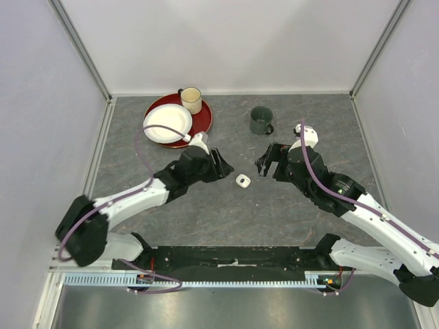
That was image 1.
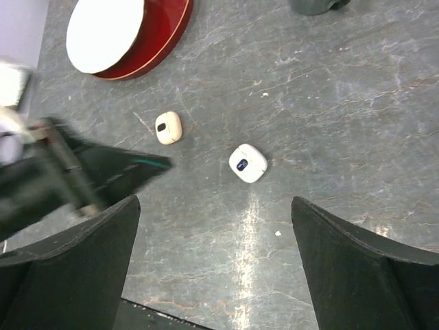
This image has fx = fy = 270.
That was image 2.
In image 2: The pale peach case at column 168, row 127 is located 31.3 cm from the end effector's fingertips.
